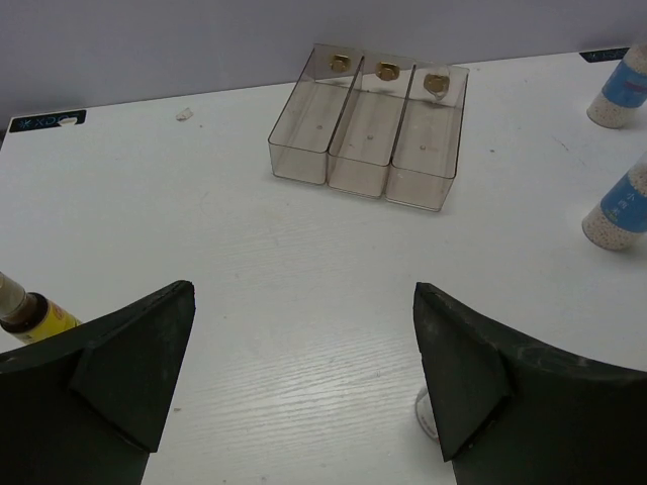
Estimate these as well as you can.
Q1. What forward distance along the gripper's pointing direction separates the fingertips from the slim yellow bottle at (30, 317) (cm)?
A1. 7.2cm.

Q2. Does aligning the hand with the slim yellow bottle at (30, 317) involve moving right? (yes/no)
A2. No.

